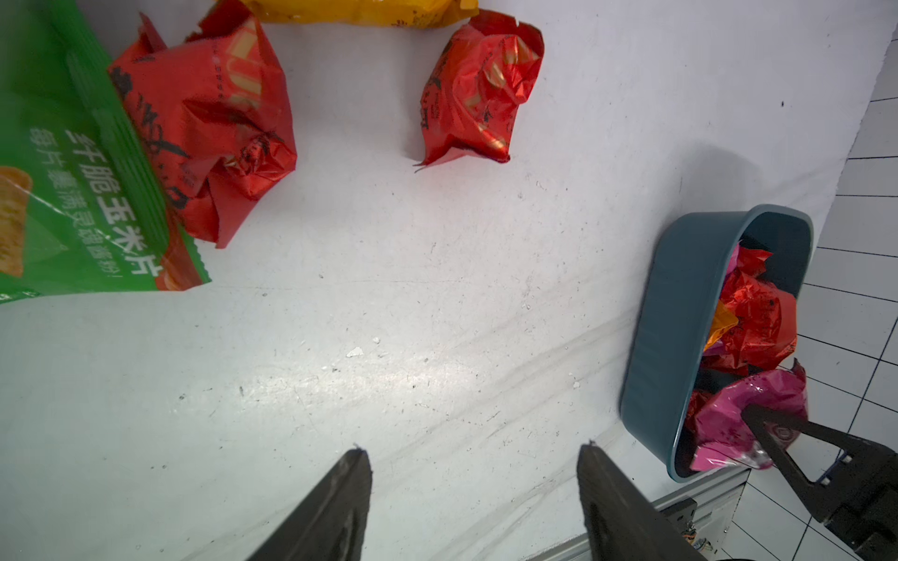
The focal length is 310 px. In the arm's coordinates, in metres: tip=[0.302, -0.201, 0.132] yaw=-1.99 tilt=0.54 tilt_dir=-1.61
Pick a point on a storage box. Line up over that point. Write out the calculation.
Storage box: at (681, 330)
Spot straight below the gripper: (369, 323)
Gap right in the image ≈ 0.240 m
Gap up in the image ≈ -0.035 m
Image right, in the arm's axes = (cos(yaw), sin(yaw)) = (cos(-1.99), sin(-1.99)) = (-0.407, -0.913)
Image up, in the arm's axes = (-sin(yaw), cos(yaw)) = (0.913, -0.407)
Move = gap right × image right + gap up × image up = 0.240 × (-0.407, -0.913) + (-0.035) × (0.913, -0.407) = (-0.130, -0.205) m
Goal = tip + move = (0.302, -0.201) + (-0.130, -0.205) = (0.172, -0.406) m
Length of the move = √((-0.130)² + (-0.205)²) = 0.243 m
Lined up already (within 0.02 m)? 0.243 ≥ 0.02, so no
